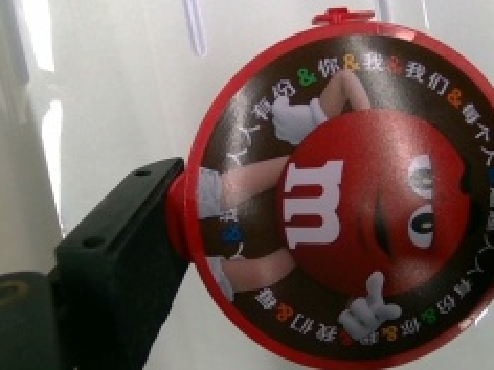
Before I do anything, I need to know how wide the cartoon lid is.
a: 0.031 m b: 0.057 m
b
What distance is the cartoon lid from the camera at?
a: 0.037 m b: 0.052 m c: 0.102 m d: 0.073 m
d
